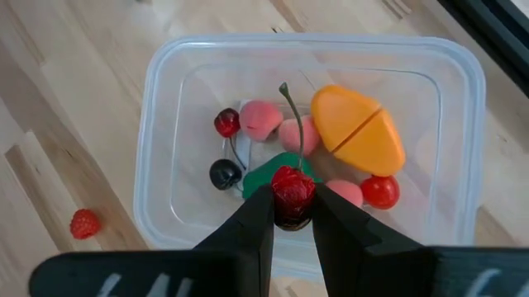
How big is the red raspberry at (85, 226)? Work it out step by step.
Actual size ~ 2.6 cm
Edge pixels: (85, 209), (85, 238)
Size in pixels = 238 - 209 = 29 px
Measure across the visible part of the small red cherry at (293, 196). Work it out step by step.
Actual size ~ 2.4 cm
Edge pixels: (293, 168), (293, 230)
Size in pixels = 230 - 168 = 62 px
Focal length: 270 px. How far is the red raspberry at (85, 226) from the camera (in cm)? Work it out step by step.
Distance = focal length * actual size / size in pixels = 270 * 2.6 / 29 = 24.2 cm
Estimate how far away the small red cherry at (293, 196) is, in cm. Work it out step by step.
Distance = focal length * actual size / size in pixels = 270 * 2.4 / 62 = 10.5 cm
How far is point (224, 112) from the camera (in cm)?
21.5
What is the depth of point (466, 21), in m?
0.196
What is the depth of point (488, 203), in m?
0.192
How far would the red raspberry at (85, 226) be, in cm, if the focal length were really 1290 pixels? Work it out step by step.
Distance = focal length * actual size / size in pixels = 1290 * 2.6 / 29 = 115.7 cm
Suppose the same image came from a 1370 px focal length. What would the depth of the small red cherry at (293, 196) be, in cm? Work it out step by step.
Distance = focal length * actual size / size in pixels = 1370 * 2.4 / 62 = 53.0 cm
